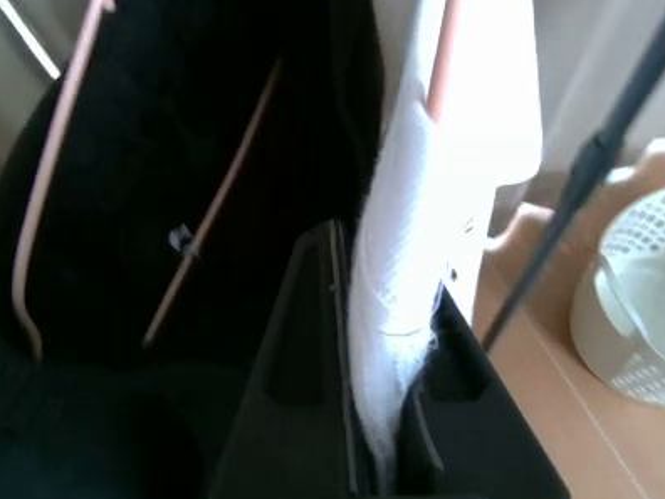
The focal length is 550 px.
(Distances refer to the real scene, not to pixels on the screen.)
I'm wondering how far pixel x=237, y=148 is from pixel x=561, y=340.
Best guess: 43.8 in.
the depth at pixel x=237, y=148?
Roughly 11.9 in.
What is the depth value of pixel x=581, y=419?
Roughly 44.8 in.
